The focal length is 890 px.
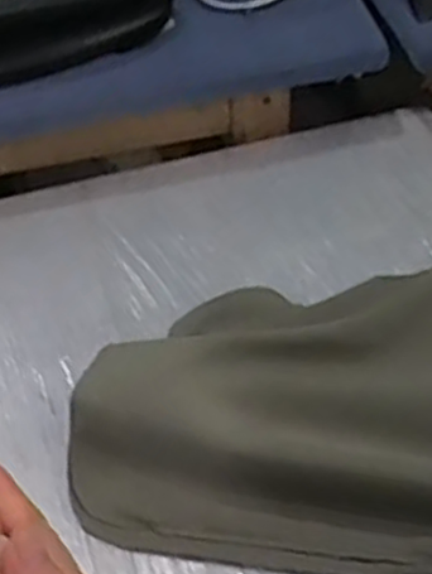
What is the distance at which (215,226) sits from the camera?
1.191m

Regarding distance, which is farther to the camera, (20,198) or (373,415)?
(20,198)

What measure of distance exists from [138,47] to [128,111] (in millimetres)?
89

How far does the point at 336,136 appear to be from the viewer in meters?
1.312

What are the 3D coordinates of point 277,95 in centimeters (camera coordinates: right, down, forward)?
(8.4, -26.3, 126.9)

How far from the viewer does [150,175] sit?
127.0 centimetres

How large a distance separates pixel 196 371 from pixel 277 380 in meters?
0.083

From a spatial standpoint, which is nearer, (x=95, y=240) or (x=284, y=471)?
(x=284, y=471)

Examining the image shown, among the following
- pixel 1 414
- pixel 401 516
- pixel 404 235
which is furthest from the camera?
pixel 404 235

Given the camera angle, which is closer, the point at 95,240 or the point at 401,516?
the point at 401,516

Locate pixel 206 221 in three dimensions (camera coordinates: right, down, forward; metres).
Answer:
(-0.013, -0.086, 1.197)

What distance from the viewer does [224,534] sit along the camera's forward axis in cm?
87.7

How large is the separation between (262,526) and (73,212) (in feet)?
1.711

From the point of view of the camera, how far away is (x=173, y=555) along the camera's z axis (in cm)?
87.9

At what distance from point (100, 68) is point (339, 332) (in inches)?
20.72

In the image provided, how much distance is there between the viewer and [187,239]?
3.862ft

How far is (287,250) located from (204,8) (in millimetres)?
369

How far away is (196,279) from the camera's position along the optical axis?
1138 millimetres

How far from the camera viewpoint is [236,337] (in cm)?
92.1

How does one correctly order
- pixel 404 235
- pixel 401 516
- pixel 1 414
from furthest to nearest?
pixel 404 235
pixel 1 414
pixel 401 516

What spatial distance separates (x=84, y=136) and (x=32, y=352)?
361 mm

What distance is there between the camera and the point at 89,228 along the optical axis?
117.5cm

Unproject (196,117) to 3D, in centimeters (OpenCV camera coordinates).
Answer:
(-2.9, -23.9, 129.7)
